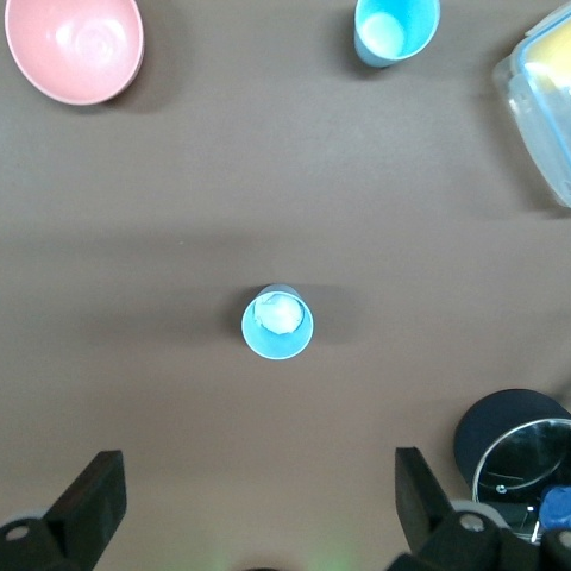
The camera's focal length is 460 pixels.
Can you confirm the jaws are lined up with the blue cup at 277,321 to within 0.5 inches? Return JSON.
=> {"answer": false}
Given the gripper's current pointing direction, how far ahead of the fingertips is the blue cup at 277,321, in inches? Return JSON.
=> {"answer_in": 15.6}
